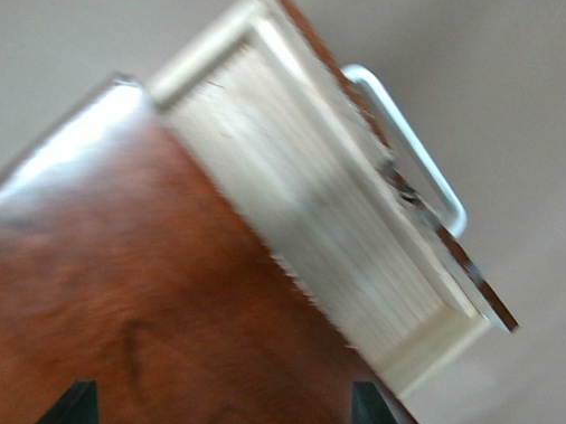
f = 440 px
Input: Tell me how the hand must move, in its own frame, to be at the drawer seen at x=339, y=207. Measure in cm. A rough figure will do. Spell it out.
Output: right eight centimetres; up seven centimetres; forward twenty-two centimetres
